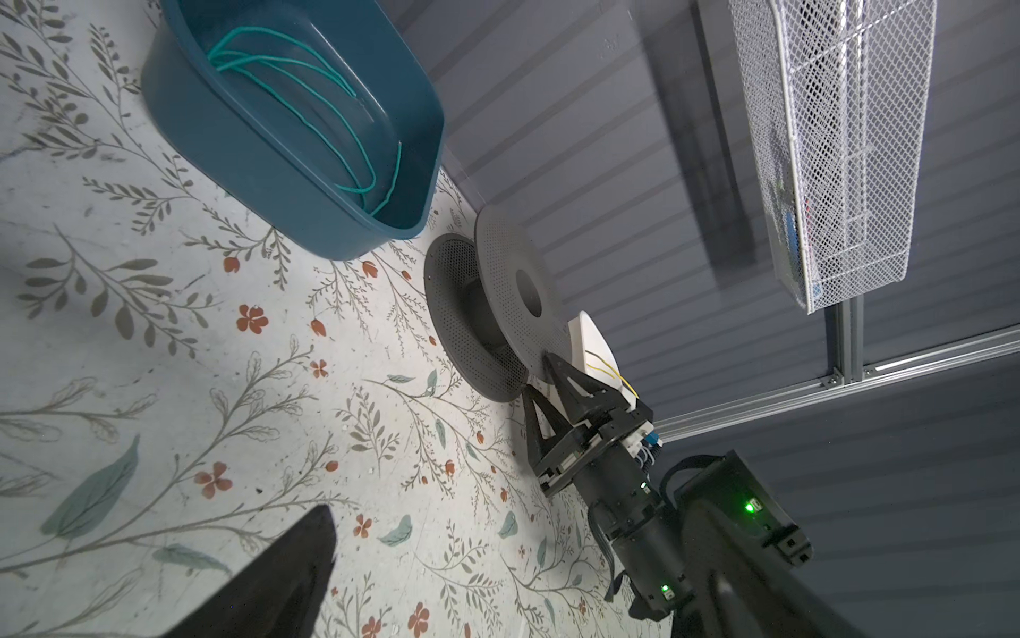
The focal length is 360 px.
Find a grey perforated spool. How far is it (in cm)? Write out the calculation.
Location: (494, 370)
Endpoints: (434, 240), (503, 402)
Apparent size = √((503 - 434)² + (402 - 240)²) = 176 px
True size ≈ 18.2 cm
Distance from the camera = focal length × true size / apparent size = 360 × 18.2 / 176 = 37.2 cm
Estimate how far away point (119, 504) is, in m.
0.14
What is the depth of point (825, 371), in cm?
76.8
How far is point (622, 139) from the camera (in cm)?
48.6
